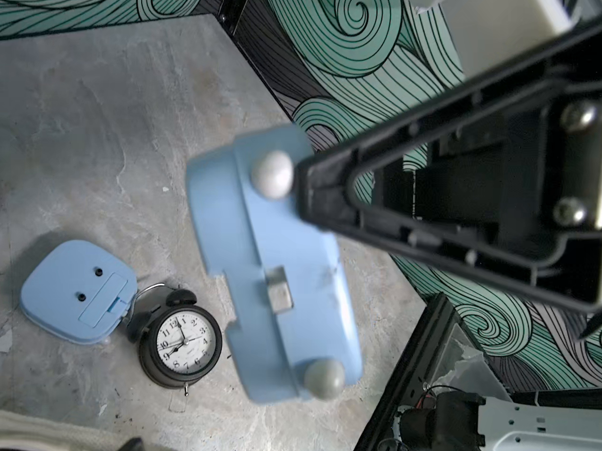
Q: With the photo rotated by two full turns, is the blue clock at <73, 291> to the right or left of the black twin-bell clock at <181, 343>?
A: Left.
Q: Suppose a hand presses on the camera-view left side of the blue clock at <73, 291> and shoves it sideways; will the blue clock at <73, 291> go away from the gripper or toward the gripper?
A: Toward the gripper.
